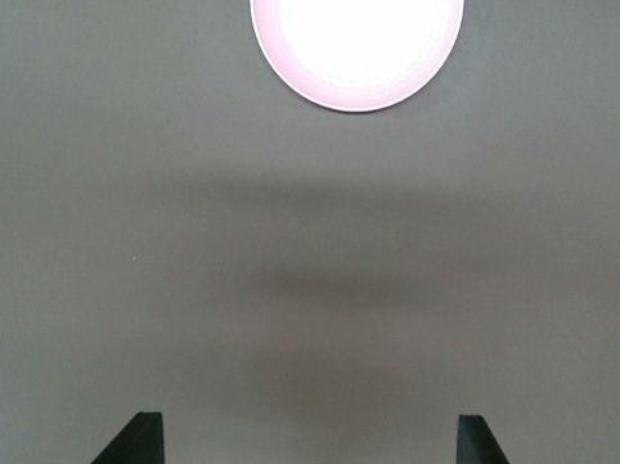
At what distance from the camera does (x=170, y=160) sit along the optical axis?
531 mm

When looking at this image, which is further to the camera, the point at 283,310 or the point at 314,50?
the point at 283,310

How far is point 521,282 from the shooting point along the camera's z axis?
1.726 ft

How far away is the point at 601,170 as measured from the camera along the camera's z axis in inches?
19.39

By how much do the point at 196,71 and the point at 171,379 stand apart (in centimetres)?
34.7

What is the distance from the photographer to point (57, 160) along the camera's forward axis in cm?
54.2

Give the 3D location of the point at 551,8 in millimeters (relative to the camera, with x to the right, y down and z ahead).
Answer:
(232, -215, 462)

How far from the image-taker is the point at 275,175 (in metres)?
0.53

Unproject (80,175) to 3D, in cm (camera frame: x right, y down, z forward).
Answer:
(-24.3, -6.0, 54.4)

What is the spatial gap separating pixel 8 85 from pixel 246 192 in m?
0.26

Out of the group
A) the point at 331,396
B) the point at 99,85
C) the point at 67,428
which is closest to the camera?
the point at 99,85

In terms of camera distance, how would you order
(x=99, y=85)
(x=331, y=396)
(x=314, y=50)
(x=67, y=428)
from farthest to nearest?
(x=67, y=428), (x=331, y=396), (x=99, y=85), (x=314, y=50)

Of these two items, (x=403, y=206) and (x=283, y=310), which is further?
(x=283, y=310)

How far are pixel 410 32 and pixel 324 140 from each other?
0.437ft

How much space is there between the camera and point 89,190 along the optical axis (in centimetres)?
54.7

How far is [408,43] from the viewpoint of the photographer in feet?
1.56

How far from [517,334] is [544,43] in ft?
1.01

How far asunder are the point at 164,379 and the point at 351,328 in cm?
22.9

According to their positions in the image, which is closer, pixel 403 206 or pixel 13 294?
pixel 403 206

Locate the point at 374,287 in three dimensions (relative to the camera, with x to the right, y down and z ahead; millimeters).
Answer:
(72, 61, 542)

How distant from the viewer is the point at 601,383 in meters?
0.54

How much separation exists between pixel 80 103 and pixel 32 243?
0.546 ft

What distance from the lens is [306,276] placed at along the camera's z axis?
1.794ft
